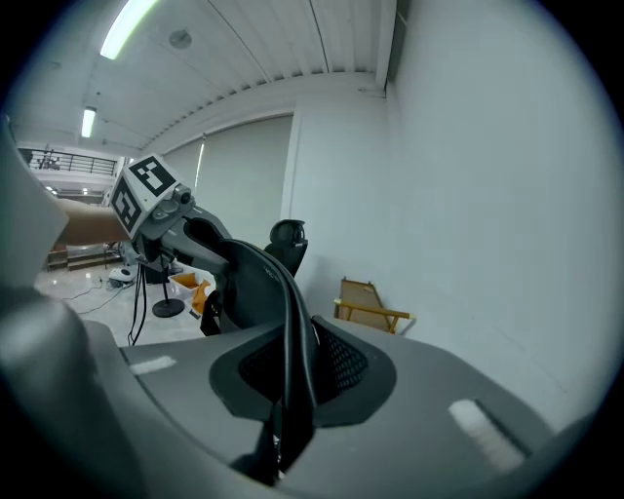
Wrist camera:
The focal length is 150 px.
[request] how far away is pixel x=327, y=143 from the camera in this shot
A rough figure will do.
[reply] approximately 49 in
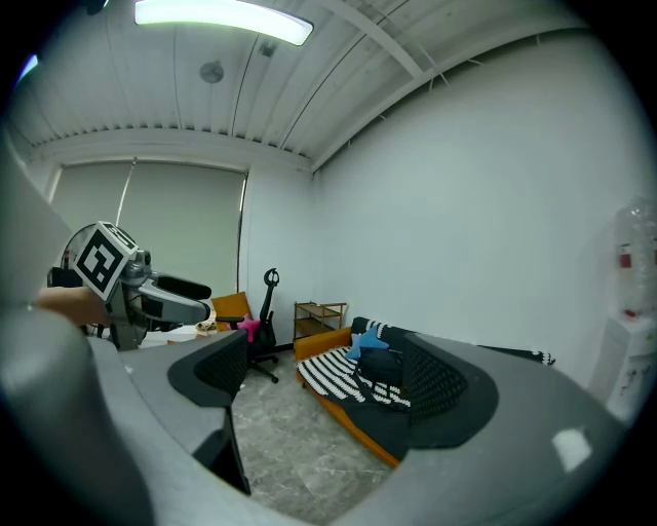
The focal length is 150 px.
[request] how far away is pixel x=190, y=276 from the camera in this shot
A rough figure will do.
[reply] approximately 58 in
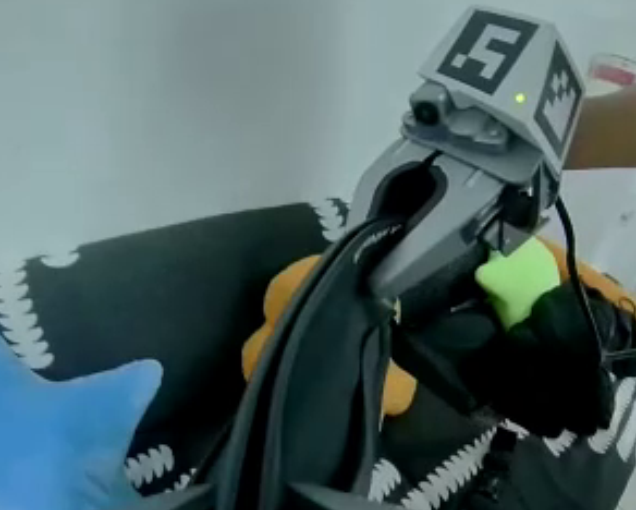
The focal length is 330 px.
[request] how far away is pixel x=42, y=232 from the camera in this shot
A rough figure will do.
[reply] approximately 12 in
